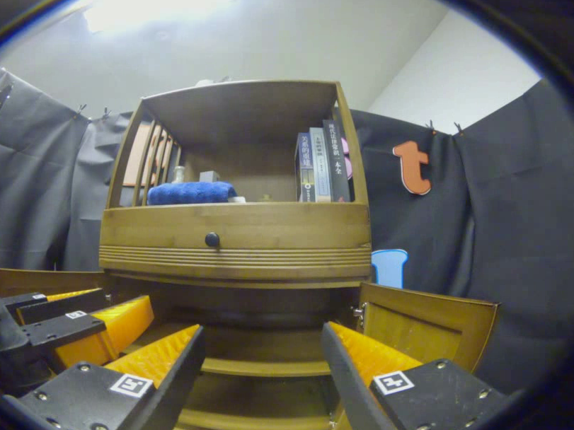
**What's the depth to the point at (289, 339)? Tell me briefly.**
Maybe 52.5 cm.

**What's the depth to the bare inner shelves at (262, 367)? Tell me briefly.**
Maybe 37.0 cm.

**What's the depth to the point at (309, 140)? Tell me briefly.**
Maybe 61.6 cm.

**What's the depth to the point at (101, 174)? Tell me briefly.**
Maybe 68.4 cm.

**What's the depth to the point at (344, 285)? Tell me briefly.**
Maybe 35.5 cm.

